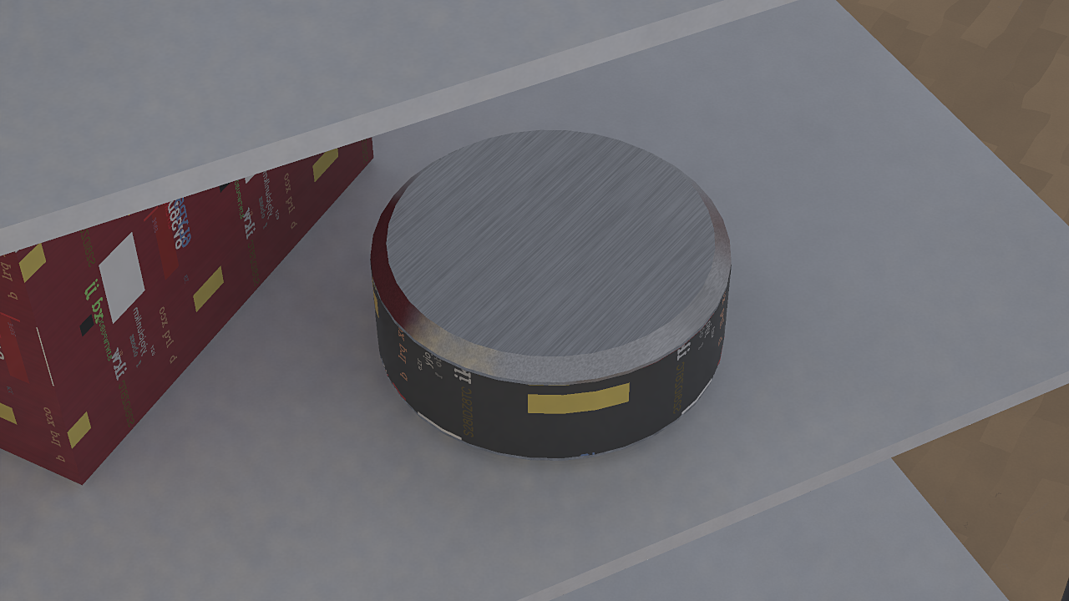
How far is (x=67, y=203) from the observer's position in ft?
0.907

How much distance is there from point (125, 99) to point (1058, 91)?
0.551 metres

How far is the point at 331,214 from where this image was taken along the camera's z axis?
1.609 ft

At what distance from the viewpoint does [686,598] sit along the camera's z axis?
581 mm

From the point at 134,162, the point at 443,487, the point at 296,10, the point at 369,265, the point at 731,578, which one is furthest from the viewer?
the point at 731,578

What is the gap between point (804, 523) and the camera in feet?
1.973

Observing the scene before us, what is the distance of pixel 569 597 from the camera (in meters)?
0.582

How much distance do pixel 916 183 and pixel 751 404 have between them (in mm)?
94

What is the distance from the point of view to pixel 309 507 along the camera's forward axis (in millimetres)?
422

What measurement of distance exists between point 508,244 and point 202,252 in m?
0.073

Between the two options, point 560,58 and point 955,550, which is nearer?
point 560,58

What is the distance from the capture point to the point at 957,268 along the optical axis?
47.5 cm

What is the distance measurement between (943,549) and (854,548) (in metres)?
0.028

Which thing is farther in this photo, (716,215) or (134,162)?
(716,215)

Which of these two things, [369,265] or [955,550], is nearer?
[369,265]

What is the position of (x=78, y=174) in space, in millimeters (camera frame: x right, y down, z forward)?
(-69, -19, 281)

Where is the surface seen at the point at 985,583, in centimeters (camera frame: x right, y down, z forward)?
(14.3, 9.0, 58.4)

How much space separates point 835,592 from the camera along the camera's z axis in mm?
582

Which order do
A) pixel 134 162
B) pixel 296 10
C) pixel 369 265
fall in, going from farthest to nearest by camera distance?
pixel 369 265, pixel 296 10, pixel 134 162

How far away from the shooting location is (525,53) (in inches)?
11.86

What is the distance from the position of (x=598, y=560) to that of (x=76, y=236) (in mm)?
133

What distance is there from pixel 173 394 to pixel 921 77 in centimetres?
42.5

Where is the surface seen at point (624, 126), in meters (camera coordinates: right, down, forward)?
(0.025, -0.049, 0.515)
